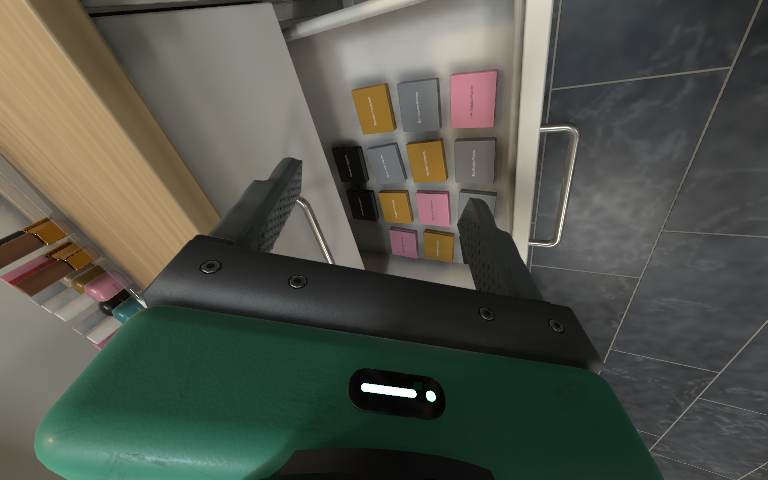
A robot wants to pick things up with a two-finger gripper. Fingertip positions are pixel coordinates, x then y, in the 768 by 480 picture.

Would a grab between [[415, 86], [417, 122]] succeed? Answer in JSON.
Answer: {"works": false, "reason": "too_narrow"}

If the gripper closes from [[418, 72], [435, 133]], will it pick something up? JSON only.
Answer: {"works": true}

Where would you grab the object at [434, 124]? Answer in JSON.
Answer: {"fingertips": [[416, 133], [429, 71]]}

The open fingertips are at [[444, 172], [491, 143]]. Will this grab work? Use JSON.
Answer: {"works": false, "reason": "finger_hits_object"}

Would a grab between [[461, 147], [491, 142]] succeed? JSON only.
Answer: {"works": false, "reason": "too_narrow"}

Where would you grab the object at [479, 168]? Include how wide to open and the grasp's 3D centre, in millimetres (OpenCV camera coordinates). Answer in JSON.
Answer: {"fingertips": [[450, 159], [504, 159]], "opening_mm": 81, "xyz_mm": [144, -125, 448]}

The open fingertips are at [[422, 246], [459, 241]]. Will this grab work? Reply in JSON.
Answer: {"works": true}

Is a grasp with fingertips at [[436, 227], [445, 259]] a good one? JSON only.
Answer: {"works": false, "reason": "blocked"}

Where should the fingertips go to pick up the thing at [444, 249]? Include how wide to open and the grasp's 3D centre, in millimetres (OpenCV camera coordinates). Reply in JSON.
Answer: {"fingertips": [[421, 240], [459, 247]], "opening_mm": 80, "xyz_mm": [115, 8, 587]}

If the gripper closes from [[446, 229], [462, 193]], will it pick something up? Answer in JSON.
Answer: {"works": false, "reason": "slips"}

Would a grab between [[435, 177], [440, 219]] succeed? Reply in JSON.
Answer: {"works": false, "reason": "finger_hits_object"}

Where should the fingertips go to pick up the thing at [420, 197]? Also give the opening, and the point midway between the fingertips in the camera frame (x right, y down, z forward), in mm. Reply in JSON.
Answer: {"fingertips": [[415, 204], [455, 208]], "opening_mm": 77, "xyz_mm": [95, -62, 534]}

